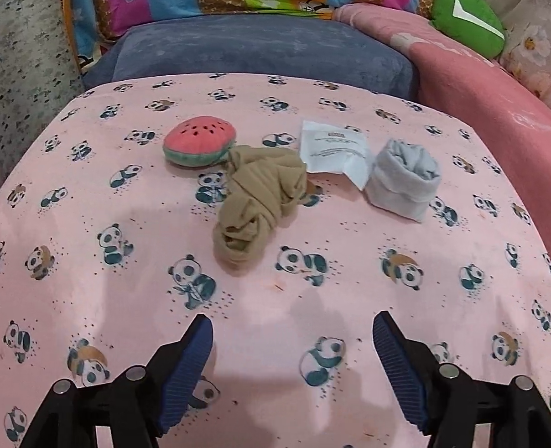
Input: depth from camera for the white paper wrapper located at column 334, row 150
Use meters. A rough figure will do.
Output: 0.22 meters.
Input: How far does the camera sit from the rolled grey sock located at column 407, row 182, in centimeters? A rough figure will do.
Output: 19 centimeters.
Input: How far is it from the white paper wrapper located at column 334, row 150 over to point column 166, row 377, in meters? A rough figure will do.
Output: 0.20 meters.
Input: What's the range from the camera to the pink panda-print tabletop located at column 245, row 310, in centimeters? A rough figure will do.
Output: 17 centimeters.
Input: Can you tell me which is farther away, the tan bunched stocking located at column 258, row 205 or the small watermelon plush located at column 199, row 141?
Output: The small watermelon plush.
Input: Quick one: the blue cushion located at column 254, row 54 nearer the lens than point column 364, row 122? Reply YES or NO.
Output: NO.
